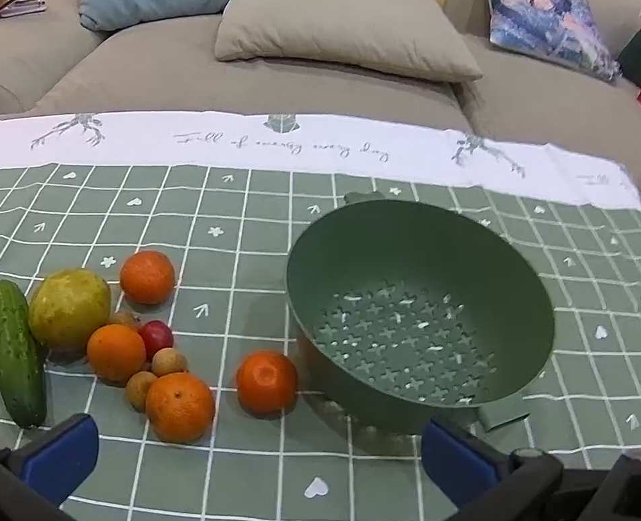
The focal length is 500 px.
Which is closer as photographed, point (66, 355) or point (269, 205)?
point (66, 355)

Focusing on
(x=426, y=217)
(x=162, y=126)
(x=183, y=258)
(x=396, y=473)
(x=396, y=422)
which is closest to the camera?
(x=396, y=422)

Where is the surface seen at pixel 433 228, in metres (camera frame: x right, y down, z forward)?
(0.095, -0.027, 0.416)

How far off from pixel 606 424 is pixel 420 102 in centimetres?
57.6

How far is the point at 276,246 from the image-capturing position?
478 mm

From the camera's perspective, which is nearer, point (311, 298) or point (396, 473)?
point (396, 473)

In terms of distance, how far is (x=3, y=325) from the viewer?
0.330 meters

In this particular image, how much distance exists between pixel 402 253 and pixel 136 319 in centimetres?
22.7

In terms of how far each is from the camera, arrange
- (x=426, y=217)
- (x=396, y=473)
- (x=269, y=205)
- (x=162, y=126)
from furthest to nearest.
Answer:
(x=162, y=126) → (x=269, y=205) → (x=426, y=217) → (x=396, y=473)

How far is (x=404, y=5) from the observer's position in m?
0.878

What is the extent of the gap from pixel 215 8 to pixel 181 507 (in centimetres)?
106.3

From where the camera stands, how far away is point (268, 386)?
32.6 cm

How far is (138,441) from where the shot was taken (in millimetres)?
314

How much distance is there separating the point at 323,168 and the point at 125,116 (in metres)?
0.304

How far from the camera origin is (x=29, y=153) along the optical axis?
1.910 ft

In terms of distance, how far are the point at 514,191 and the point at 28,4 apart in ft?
3.435

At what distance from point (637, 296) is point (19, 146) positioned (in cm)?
80.2

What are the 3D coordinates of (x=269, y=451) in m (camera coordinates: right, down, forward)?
(-0.033, 0.129, 0.323)

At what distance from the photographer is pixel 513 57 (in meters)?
1.003

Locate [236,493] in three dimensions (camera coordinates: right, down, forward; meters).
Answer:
(-0.052, 0.150, 0.297)

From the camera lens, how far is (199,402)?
30.9 cm

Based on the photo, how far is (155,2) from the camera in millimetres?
984

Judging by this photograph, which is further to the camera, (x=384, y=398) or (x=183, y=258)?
(x=183, y=258)
